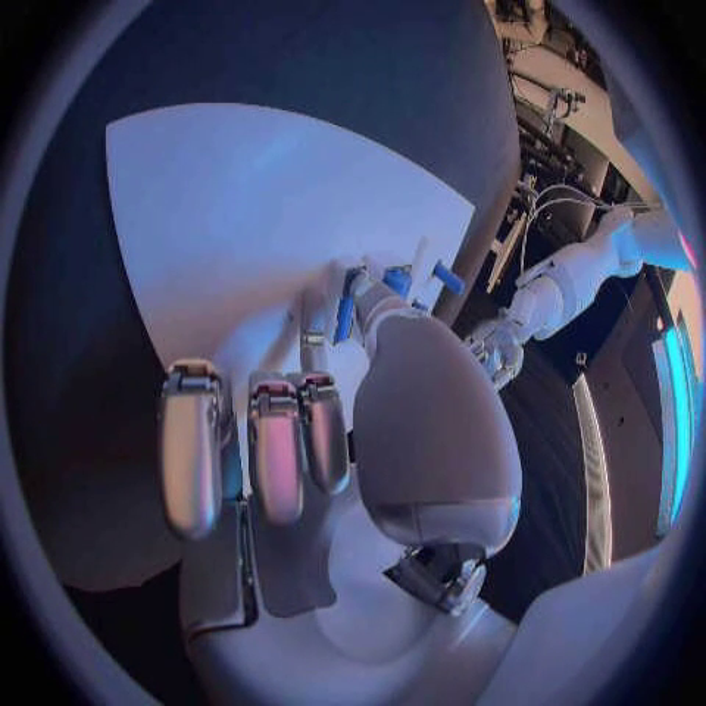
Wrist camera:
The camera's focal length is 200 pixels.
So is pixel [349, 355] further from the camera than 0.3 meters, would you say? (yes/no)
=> no
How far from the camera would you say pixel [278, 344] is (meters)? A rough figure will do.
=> Roughly 0.14 meters.
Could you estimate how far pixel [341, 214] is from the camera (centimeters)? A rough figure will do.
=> 12 centimeters from the camera.
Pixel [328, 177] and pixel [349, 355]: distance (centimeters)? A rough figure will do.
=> About 15 centimeters apart.
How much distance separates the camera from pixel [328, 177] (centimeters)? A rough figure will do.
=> I'd say 10 centimeters.
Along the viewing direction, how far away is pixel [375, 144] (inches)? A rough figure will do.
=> I'd estimate 4 inches.
